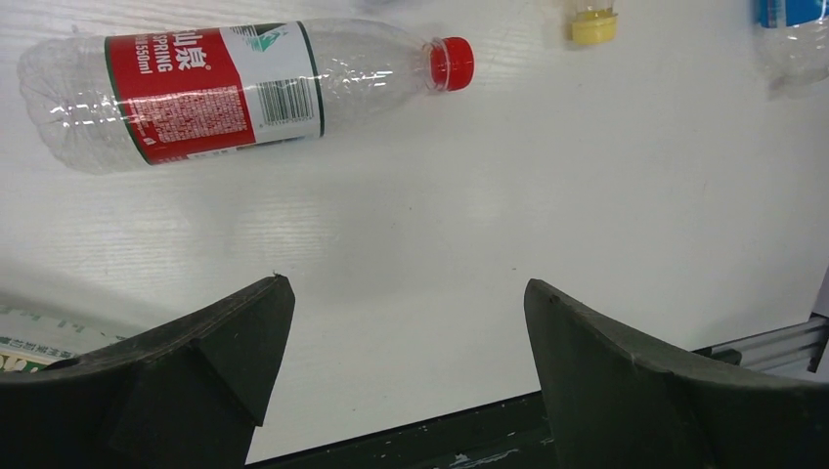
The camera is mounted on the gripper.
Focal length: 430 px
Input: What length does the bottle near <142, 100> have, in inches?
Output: 8.8 inches, roughly.
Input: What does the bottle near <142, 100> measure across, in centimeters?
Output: The bottle near <142, 100>: about 5.9 centimeters.
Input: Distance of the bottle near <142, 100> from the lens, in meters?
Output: Depth: 0.191 meters.
